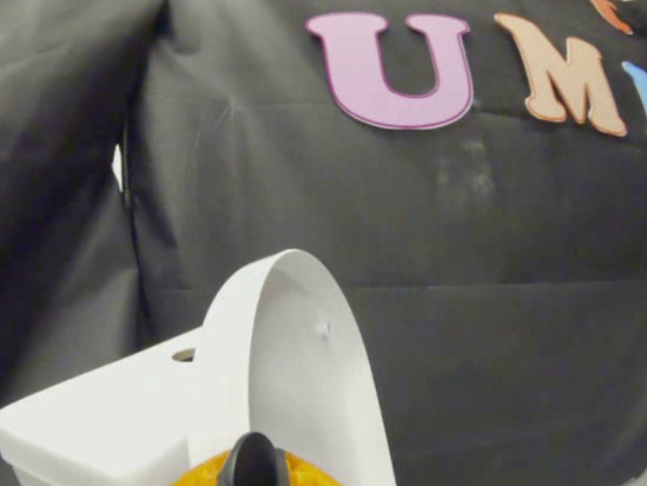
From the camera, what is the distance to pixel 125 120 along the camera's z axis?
546 mm

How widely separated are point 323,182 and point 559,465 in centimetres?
90.4

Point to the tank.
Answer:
(92, 432)

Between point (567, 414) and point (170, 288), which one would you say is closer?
point (170, 288)

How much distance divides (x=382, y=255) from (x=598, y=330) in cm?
53.6

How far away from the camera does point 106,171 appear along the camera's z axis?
502 mm

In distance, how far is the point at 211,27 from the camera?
627 mm

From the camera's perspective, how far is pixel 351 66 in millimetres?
642

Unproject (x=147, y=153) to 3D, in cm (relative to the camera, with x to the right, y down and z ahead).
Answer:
(-27.6, -17.7, 57.0)

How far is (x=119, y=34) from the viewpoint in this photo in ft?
1.47

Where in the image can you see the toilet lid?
[285,360]

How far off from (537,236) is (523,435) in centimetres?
47.1

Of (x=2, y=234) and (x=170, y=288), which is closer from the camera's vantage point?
(x=2, y=234)

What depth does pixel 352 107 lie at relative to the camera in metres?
0.64

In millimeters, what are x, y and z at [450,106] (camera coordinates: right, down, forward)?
(236, -291, 642)

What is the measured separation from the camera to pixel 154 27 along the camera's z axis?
569mm

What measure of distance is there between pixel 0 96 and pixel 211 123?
1.228 ft

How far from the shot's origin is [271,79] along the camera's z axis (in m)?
0.64
